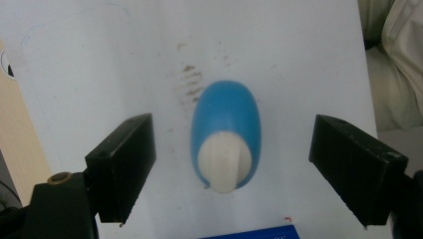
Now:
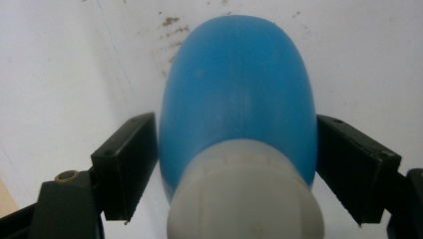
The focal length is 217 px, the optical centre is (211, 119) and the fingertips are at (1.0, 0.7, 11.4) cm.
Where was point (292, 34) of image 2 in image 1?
[270, 79]
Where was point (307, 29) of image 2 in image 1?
[281, 76]
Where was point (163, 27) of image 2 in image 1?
[183, 72]
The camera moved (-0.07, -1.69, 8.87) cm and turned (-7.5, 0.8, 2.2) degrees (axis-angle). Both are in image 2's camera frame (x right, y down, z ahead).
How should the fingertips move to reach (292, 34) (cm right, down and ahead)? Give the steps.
Same point in image 1: (270, 79)
Lens distortion: small
Without the rotation = (270, 79) rotated by (7.5, -0.8, -2.2) degrees = (267, 47)
Disparity in x = 267 - 292 = -25 px
Pixels from centre = 267 - 211 = 56 px
Depth = (focal length · move right - pixels from centre · move ahead) / disparity = (217 · (-0.07) - 56 · 8.87) / (-25) = (-15.19 - 496.72) / (-25) = -511.91 / (-25) = 20.5 cm
Right of the camera = (x - centre x) · depth / focal length = (292 - 211) · 20.5 / 217 = 7.7 cm
Down from the camera = (y - centre y) · depth / focal length = (34 - 119) · 20.5 / 217 = -8.0 cm
From the fingertips = (right, down, depth) - fingertips = (7.7, -8.0, 20.5) - (1.0, 0.7, 11.4) = (6.7, -8.7, 9.1) cm
Between the fingers? no
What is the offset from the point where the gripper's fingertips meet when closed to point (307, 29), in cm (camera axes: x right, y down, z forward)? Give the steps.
Same point in image 1: (281, 76)
Lens distortion: small
Without the rotation = (281, 76) rotated by (7.5, -0.8, -2.2) degrees = (278, 43)
Disparity in x = 278 - 307 = -29 px
Pixels from centre = 278 - 211 = 67 px
Depth = (focal length · move right - pixels from centre · move ahead) / disparity = (217 · (-0.07) - 67 · 8.87) / (-29) = (-15.19 - 594.29) / (-29) = -609.48 / (-29) = 21.0 cm
Right of the camera = (x - centre x) · depth / focal length = (307 - 211) · 21.0 / 217 = 9.3 cm
Down from the camera = (y - centre y) · depth / focal length = (29 - 119) · 21.0 / 217 = -8.7 cm
From the fingertips = (right, down, depth) - fingertips = (9.3, -8.7, 21.0) - (1.0, 0.7, 11.4) = (8.3, -9.4, 9.6) cm
Between the fingers? no
